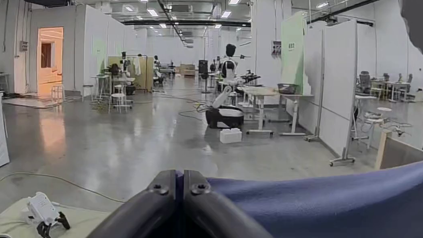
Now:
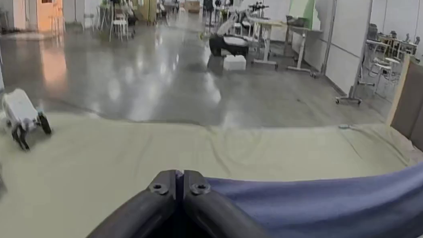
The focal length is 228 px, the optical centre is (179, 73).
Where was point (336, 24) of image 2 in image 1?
[325, 87]
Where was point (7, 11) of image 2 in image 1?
[8, 74]
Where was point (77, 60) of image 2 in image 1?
[77, 134]
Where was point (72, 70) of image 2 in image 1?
[72, 145]
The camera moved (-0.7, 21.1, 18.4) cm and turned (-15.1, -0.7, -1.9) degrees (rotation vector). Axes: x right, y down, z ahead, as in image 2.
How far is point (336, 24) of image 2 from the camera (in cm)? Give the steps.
Same point in image 1: (325, 87)
Lens distortion: too large to triangulate
Depth: about 274.0 cm
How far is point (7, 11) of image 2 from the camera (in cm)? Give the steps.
Same point in image 1: (8, 74)
Lens distortion: too large to triangulate
Depth: about 565.4 cm
